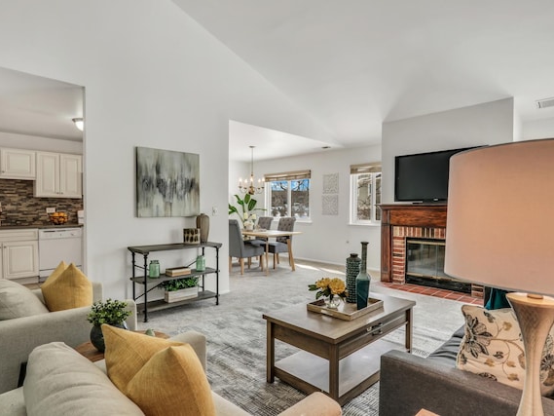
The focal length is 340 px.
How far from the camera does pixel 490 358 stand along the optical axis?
1.26 metres

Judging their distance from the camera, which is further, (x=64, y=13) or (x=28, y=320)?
(x=64, y=13)

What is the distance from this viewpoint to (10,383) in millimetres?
1786

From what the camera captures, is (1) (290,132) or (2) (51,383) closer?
(2) (51,383)

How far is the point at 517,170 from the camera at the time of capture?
2.19 ft

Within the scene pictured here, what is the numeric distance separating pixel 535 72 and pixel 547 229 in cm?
399

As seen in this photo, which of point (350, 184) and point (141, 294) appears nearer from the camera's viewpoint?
point (141, 294)

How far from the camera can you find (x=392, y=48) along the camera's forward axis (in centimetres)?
374

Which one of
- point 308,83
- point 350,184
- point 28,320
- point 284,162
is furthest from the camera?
point 284,162

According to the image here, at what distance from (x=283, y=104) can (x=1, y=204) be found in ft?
15.3

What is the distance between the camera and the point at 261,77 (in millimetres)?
4886

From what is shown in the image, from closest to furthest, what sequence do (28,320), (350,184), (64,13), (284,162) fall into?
(28,320), (64,13), (350,184), (284,162)

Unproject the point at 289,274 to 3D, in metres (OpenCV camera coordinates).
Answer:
(0.22, 1.15, 5.90)

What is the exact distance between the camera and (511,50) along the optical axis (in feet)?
11.1

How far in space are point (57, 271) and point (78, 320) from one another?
60cm

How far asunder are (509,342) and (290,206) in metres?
6.90

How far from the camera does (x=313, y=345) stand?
6.65 feet

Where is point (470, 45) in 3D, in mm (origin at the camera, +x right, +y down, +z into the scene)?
(1951, -1636, 3423)

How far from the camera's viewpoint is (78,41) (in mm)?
3367

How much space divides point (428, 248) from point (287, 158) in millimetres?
3981

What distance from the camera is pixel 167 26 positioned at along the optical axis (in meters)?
4.01

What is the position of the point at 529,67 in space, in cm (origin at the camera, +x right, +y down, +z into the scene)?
(262, -146, 354)

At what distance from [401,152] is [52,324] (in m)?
4.80
